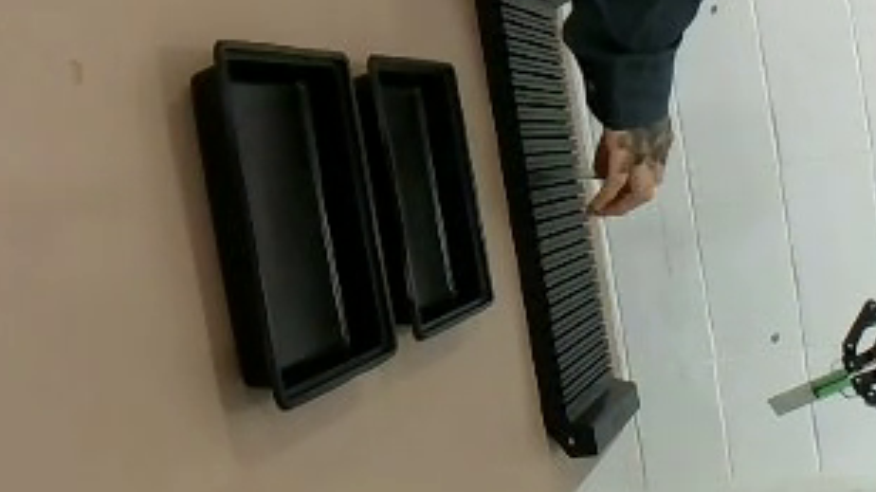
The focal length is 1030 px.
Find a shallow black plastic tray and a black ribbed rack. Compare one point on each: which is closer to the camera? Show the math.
Shallow black plastic tray: at (277, 106), depth ~ 57.4 cm
Black ribbed rack: at (587, 405), depth ~ 100.8 cm
Depths: 57.4 < 100.8
Answer: shallow black plastic tray
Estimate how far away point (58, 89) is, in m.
0.403
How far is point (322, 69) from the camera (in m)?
0.584
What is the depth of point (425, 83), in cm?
74.3
